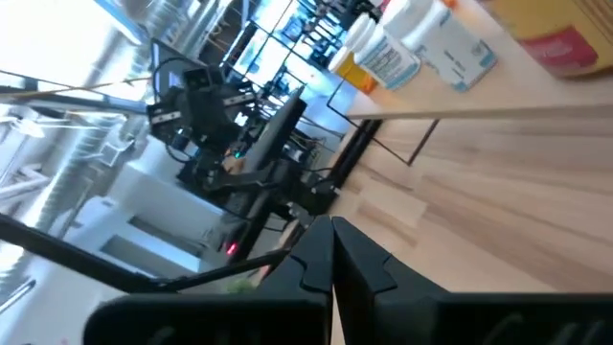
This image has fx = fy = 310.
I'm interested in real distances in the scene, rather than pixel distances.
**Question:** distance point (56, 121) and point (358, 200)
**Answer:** ~355 cm

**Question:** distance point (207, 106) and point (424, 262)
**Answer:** ~39 cm

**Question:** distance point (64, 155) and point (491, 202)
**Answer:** ~413 cm

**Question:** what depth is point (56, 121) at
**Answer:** ~303 cm

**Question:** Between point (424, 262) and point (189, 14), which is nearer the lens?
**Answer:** point (424, 262)

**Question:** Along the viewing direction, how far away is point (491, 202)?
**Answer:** ~35 cm

